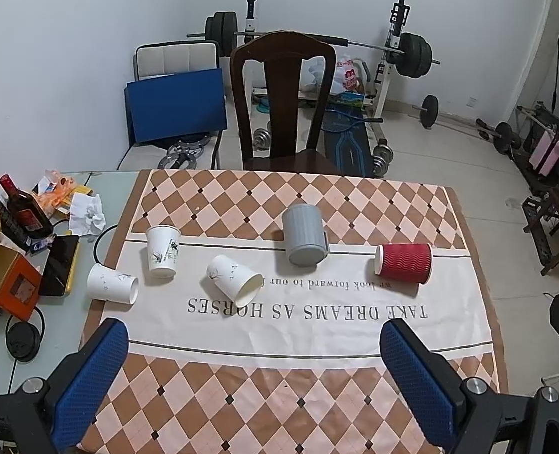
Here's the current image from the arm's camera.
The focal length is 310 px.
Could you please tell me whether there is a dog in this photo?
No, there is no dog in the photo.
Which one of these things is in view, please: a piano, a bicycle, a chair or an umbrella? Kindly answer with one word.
Chair
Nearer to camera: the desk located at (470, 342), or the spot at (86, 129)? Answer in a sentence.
In the comparison between the desk located at (470, 342) and the spot at (86, 129), the closer to the camera is the desk located at (470, 342).
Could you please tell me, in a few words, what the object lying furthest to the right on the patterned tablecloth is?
A red ribbed cup
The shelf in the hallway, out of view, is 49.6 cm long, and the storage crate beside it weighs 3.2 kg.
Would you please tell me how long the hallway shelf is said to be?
The hallway shelf is said to be 49.6 cm long.
